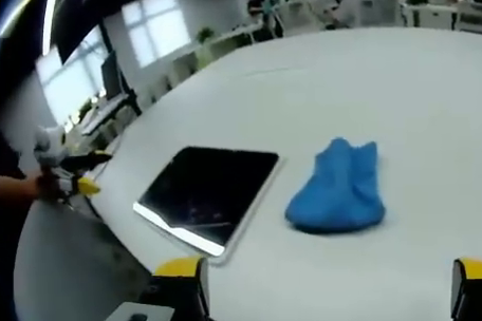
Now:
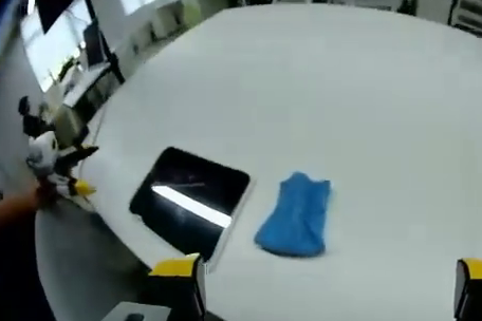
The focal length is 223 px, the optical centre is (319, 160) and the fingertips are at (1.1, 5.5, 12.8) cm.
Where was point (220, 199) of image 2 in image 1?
[242, 184]
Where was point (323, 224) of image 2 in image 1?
[376, 187]
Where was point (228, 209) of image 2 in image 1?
[251, 193]
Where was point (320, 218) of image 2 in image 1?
[371, 181]
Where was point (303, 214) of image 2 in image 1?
[349, 179]
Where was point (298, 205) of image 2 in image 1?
[340, 169]
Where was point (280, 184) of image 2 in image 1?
[315, 156]
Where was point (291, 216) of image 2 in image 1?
[333, 183]
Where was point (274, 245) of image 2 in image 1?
[311, 219]
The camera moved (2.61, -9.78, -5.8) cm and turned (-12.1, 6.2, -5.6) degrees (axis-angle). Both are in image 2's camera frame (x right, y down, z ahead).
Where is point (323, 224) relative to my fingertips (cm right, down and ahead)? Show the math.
In image 1: (376, 187)
Lens distortion: small
With the camera's turn undone = (376, 187) rotated by (12.1, -6.2, 5.6) degrees = (350, 144)
Parallax in y = 144 − 224 = -80 px
Pixels from centre = 144 − 160 = -16 px
Depth = (focal length × move down − pixels from centre × move ahead) ÷ parallax = (223 × (-9.78) − (-16) × (-5.8)) ÷ (-80) = (-2180.94 − 92.8) ÷ (-80) = -2273.74 ÷ (-80) = 28.4 cm
Right of the camera ≈ 0.6 cm
Down from the camera ≈ 8.3 cm
Offset = (right, down, depth) − fingertips = (0.6, 8.3, 28.4) − (1.1, 5.5, 12.8) = (-0.5, 2.8, 15.6) cm
Would the fingertips close on that exact spot? no
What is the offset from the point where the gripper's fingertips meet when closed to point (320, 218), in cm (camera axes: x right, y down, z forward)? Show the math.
In image 1: (371, 181)
Lens distortion: small
With the camera's turn undone = (371, 181) rotated by (12.1, -6.2, 5.6) degrees = (346, 138)
Parallax in y = 138 − 218 = -80 px
Pixels from centre = 138 − 160 = -22 px
Depth = (focal length × move down − pixels from centre × move ahead) ÷ parallax = (223 × (-9.78) − (-22) × (-5.8)) ÷ (-80) = (-2180.94 − 127.6) ÷ (-80) = -2308.54 ÷ (-80) = 28.9 cm
Right of the camera = (x − centre x) × depth ÷ focal length = (320 − 319) × 28.9 ÷ 223 = 0.1 cm
Down from the camera = (y − centre y) × depth ÷ focal length = (218 − 160) × 28.9 ÷ 223 = 7.5 cm
Offset = (right, down, depth) − fingertips = (0.1, 7.5, 28.9) − (1.1, 5.5, 12.8) = (-1.0, 2.0, 16.1) cm
Would the fingertips close on that exact spot? no
